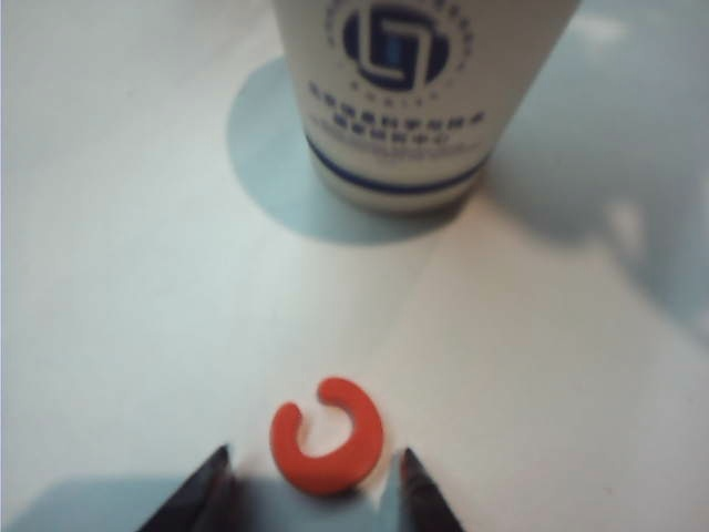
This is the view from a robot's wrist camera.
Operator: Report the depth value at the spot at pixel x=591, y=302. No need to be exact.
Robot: 13cm
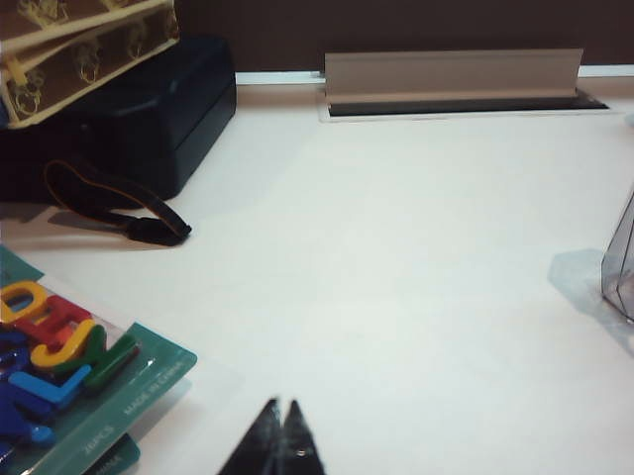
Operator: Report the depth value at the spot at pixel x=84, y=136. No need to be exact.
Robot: 36cm
